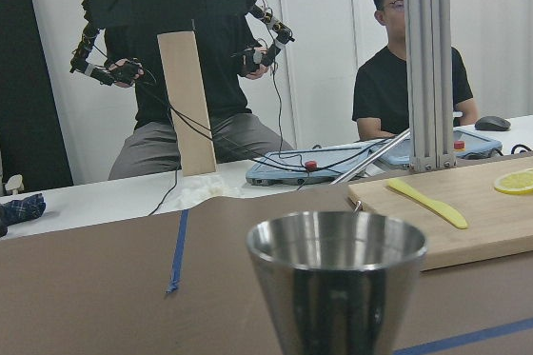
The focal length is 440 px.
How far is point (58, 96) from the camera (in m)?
2.29
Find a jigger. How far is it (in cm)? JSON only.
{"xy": [337, 272], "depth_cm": 10.6}
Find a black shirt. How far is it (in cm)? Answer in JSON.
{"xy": [381, 82], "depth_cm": 177.8}
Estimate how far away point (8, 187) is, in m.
1.98
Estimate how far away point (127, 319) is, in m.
0.40
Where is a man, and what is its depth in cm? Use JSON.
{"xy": [381, 112], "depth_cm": 177.4}
